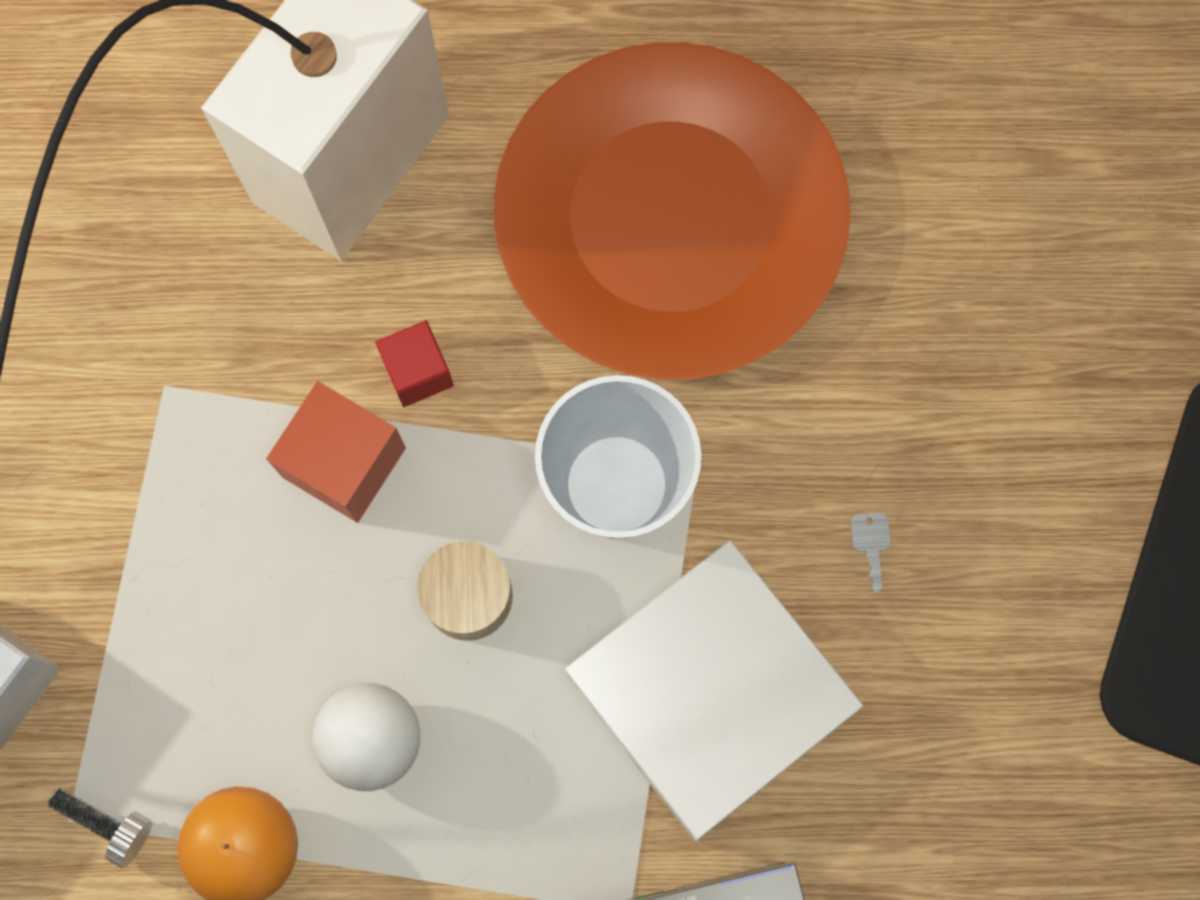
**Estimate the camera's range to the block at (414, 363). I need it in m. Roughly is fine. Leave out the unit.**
0.97

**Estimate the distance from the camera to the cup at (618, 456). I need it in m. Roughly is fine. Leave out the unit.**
0.99

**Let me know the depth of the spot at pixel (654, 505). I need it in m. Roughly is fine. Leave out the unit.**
0.98

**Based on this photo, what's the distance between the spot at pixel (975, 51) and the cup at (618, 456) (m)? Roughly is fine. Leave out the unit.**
0.33

